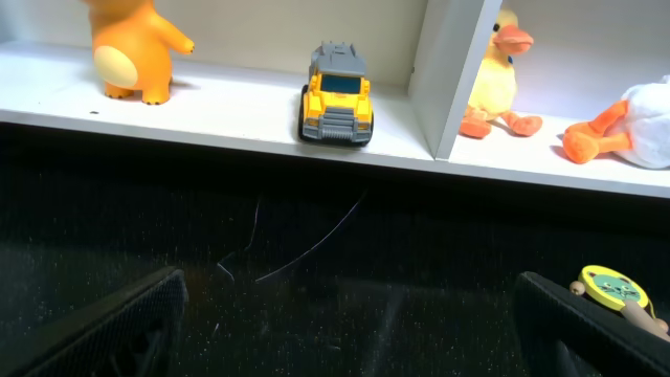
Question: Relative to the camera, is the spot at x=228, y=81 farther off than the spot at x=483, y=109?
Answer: Yes.

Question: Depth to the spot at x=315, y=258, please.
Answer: Around 0.310 m.

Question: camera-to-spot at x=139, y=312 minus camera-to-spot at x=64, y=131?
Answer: Around -0.219 m.

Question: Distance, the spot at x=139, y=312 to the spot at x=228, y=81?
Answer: Around 0.368 m.

